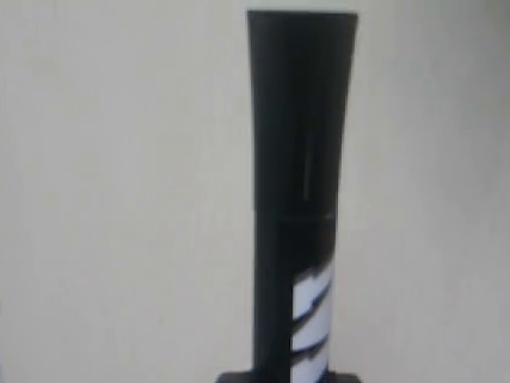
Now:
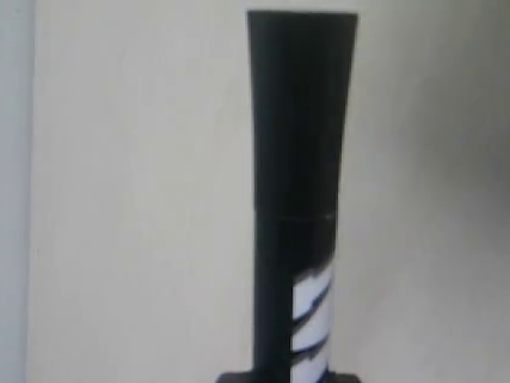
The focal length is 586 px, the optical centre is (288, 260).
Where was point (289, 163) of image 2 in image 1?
moved
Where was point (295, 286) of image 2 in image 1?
moved
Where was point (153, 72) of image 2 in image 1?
out of view
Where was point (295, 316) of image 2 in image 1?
moved
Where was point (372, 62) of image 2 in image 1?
out of view
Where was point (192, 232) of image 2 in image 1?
[234, 146]
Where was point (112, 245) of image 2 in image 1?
[119, 227]
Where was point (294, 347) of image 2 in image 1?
moved
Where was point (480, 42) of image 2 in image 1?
out of view
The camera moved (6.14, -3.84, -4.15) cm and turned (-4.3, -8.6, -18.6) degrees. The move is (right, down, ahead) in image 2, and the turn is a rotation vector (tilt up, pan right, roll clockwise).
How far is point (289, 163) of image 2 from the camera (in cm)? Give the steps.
In image 1: it moved, so can't triangulate
Depth by eye ≈ 8.2 cm
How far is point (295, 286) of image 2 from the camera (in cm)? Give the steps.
In image 1: it moved, so can't triangulate
Depth by eye ≈ 9.0 cm
